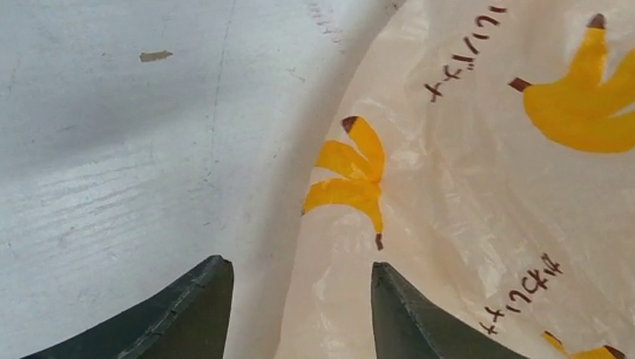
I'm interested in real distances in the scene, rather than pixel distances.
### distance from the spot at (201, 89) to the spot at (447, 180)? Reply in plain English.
About 12 cm apart.

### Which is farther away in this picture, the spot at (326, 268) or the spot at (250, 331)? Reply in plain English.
It would be the spot at (250, 331).

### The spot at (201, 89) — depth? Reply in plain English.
The camera is 22 cm from the spot at (201, 89).

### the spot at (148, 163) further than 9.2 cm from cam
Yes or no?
Yes

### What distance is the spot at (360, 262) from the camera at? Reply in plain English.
It's about 23 cm away.

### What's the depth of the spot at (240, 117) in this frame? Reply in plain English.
About 23 cm.

